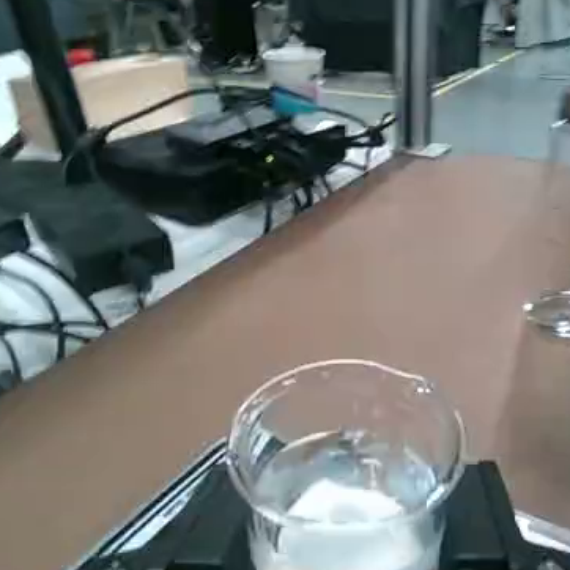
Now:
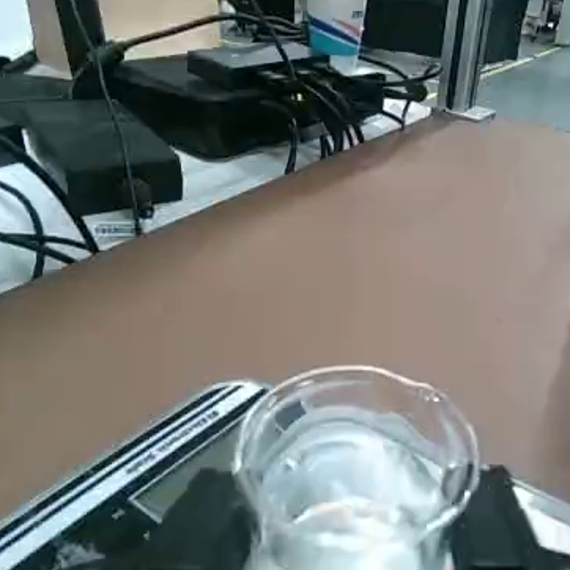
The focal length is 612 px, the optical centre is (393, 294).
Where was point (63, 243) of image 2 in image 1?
[78, 325]
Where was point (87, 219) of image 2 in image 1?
[95, 298]
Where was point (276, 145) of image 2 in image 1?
[253, 204]
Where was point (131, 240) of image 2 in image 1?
[135, 314]
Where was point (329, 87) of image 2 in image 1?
[295, 147]
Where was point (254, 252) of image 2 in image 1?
[243, 314]
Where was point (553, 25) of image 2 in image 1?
[512, 29]
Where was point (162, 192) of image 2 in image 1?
[157, 266]
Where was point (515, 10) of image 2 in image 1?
[473, 19]
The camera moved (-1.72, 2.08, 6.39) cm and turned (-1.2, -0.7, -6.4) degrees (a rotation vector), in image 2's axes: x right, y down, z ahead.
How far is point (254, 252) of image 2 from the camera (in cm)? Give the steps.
In image 1: (243, 314)
Lens distortion: small
Without the rotation = (243, 314) rotated by (1.2, 0.7, 6.4) degrees = (250, 285)
Shift in y = 285 - 252 = 33 px
Pixels from centre = 285 - 294 = -9 px
Depth = (focal length · move down - pixels from centre · move ahead) / shift = (612 · 2.08 - (-9) · 6.39) / 33 = (1272.96 - (-57.51)) / 33 = 1330.47 / 33 = 40.3 cm
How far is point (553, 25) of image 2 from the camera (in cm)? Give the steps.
In image 1: (512, 29)
Lens distortion: small
Without the rotation = (512, 29) rotated by (1.2, 0.7, 6.4) degrees = (551, 28)
Shift in y = 28 - 25 = 3 px, too small to triangulate
Depth by eye ≈ 649.9 cm
